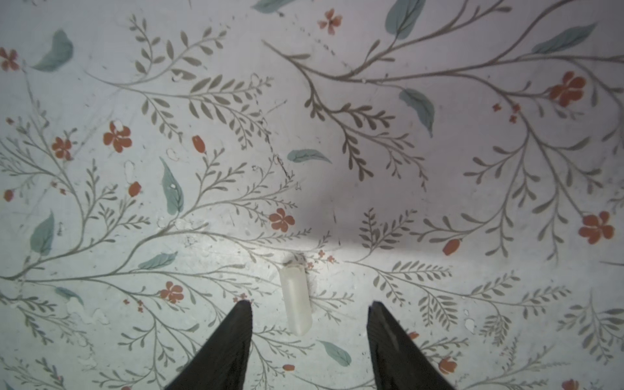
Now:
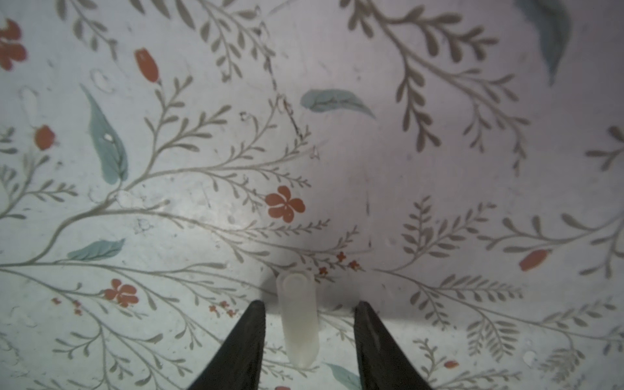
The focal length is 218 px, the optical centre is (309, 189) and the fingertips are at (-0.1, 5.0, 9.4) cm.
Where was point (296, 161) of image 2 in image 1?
[287, 192]
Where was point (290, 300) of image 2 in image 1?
[290, 289]
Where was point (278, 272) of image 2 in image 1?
[280, 268]
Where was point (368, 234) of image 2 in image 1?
[337, 236]
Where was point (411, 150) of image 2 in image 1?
[356, 180]
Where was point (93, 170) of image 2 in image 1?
[161, 207]
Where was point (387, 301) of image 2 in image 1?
[357, 285]
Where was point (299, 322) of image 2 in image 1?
[297, 306]
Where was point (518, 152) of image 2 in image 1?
[422, 177]
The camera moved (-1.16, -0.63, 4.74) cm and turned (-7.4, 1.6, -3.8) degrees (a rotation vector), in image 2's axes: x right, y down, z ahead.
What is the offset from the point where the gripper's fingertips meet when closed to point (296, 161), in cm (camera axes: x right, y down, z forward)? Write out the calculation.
Match in image 1: (287, 192)
Lens distortion: small
Without the rotation = (287, 192) rotated by (7.4, -1.6, 3.8) degrees = (281, 162)
Parallax in x = 281 − 296 = -15 px
Pixels from centre = 281 − 309 = -28 px
Depth = (focal length × move right − pixels from centre × move ahead) / parallax = (218 × (-1.16) − (-28) × 4.74) / (-15) = (-252.88 − (-132.72)) / (-15) = -120.16 / (-15) = 8.0 cm
Right of the camera = (x − centre x) × depth / focal length = (296 − 309) × 8.0 / 218 = -0.5 cm
Down from the camera = (y − centre y) × depth / focal length = (161 − 189) × 8.0 / 218 = -1.0 cm
Offset = (right, down, depth) − fingertips = (-0.5, -1.0, 8.0) − (-0.1, 5.0, 9.4) = (-0.4, -6.0, -1.4) cm
Between the fingers? no
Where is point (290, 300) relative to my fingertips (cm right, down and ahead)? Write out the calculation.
Match in image 1: (290, 289)
Lens distortion: small
Without the rotation = (290, 289) rotated by (7.4, -1.6, 3.8) degrees = (280, 255)
Parallax in y = 255 − 300 = -45 px
Pixels from centre = 255 − 189 = 66 px
Depth = (focal length × move down − pixels from centre × move ahead) / parallax = (218 × (-0.63) − 66 × 4.74) / (-45) = (-137.34 − 312.84) / (-45) = -450.18 / (-45) = 10.0 cm
Right of the camera ≈ -0.9 cm
Down from the camera ≈ 4.8 cm
Offset = (right, down, depth) − fingertips = (-0.9, 4.8, 10.0) − (-0.1, 5.0, 9.4) = (-0.8, -0.2, 0.6) cm
Between the fingers? maybe
